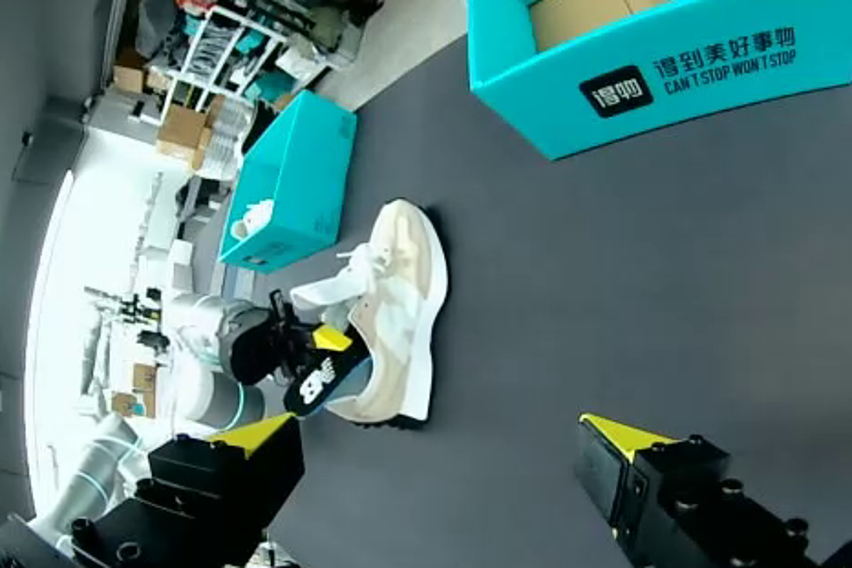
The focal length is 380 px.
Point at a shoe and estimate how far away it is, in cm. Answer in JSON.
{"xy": [388, 293], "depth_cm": 43.4}
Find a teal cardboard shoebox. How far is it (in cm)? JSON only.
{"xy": [624, 31], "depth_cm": 21.4}
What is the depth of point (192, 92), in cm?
344.4
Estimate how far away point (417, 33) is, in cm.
226.7
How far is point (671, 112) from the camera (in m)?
0.28
